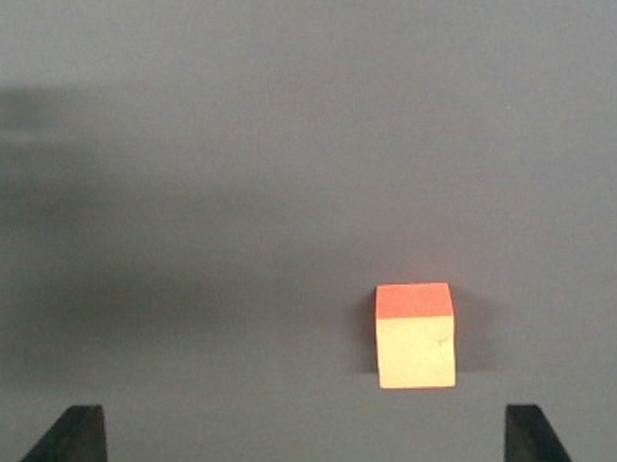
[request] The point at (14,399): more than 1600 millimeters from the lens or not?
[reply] No.
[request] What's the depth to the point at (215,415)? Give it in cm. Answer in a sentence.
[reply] The point at (215,415) lies at roughly 65.2 centimeters from the camera.
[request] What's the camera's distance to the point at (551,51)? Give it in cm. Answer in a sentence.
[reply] Seen from the camera, the point at (551,51) lies at a depth of 50.5 centimeters.
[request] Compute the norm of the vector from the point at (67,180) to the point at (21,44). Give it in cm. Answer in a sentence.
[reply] Measured in 3D, the distance from the point at (67,180) to the point at (21,44) is 11.6 centimeters.
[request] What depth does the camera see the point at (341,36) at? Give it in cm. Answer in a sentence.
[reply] The estimated depth of the point at (341,36) from the camera is 51.8 centimeters.
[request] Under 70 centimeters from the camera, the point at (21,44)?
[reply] Yes.
